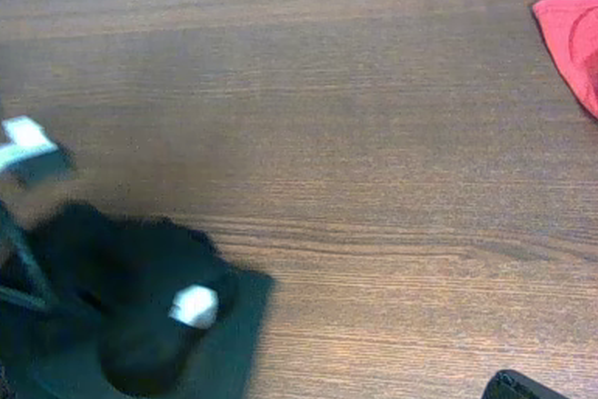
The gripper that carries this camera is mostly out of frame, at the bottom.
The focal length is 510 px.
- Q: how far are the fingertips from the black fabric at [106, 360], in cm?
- ~31.8 cm
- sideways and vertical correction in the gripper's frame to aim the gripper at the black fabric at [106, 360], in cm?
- 10.8 cm left, then 19.3 cm down
